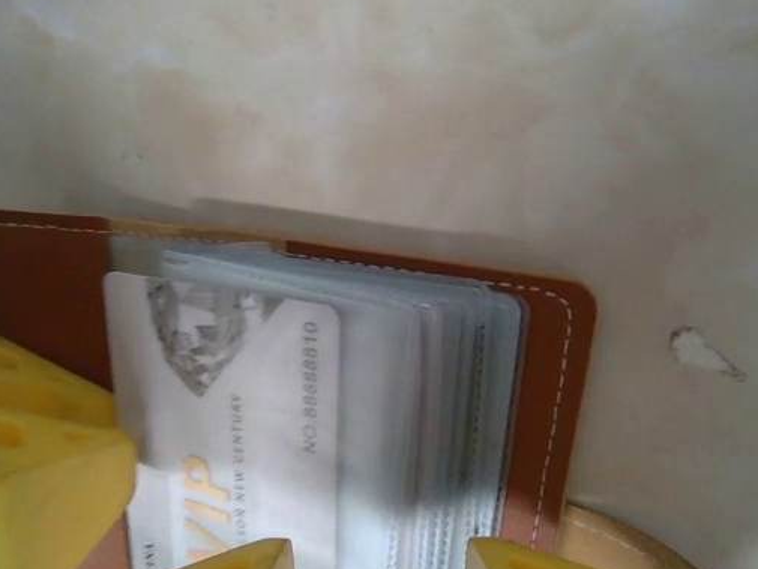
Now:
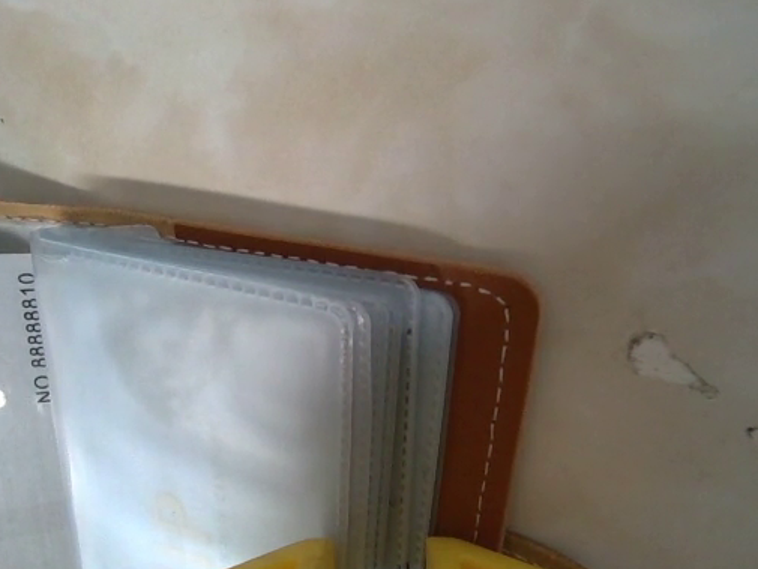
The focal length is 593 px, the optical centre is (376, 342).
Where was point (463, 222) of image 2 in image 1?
[530, 237]
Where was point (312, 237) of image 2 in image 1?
[402, 251]
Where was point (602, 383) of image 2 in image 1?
[648, 370]
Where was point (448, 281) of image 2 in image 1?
[519, 286]
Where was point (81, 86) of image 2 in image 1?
[210, 128]
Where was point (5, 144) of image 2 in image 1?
[139, 176]
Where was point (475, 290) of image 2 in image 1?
[542, 293]
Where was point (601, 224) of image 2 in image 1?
[646, 238]
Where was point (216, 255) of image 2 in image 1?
[320, 266]
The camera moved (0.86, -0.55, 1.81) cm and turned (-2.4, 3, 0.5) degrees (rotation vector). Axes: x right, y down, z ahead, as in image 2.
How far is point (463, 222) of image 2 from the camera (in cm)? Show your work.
In image 1: (530, 237)
Lens distortion: small
Without the rotation = (530, 237) rotated by (2.4, -3, -0.5) degrees = (497, 211)
Parallax in x = 497 − 463 = 34 px
Pixels from centre = 497 − 376 = 121 px
Depth = (focal length × move right − pixels from centre × move ahead) ÷ parallax = (593 × 0.86 − 121 × 1.81) ÷ 34 = (509.98 − 219.01) ÷ 34 = 290.97 ÷ 34 = 8.6 cm
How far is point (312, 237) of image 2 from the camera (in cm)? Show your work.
In image 1: (402, 251)
Lens distortion: small
Without the rotation = (402, 251) rotated by (2.4, -3, -0.5) degrees = (370, 225)
Parallax in x = 370 − 312 = 58 px
Pixels from centre = 370 − 376 = -6 px
Depth = (focal length × move right − pixels from centre × move ahead) ÷ parallax = (593 × 0.86 − (-6) × 1.81) ÷ 58 = (509.98 − (-10.86)) ÷ 58 = 520.84 ÷ 58 = 9.0 cm
